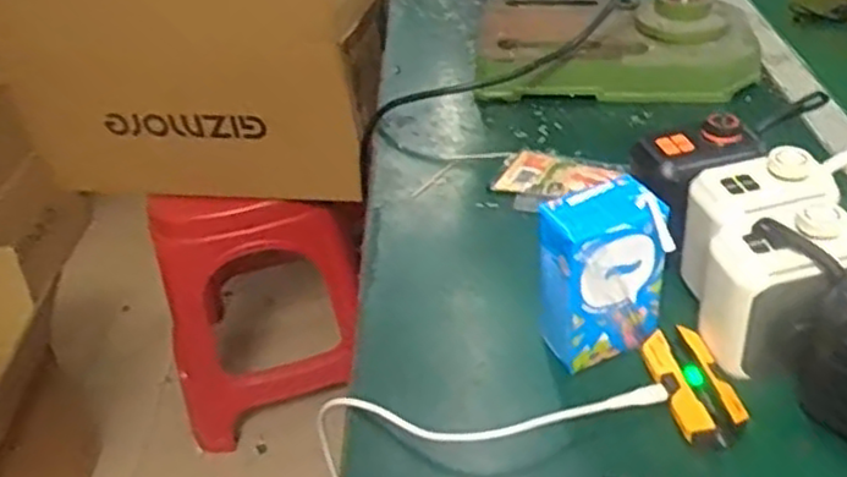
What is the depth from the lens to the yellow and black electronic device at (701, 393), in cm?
47.8
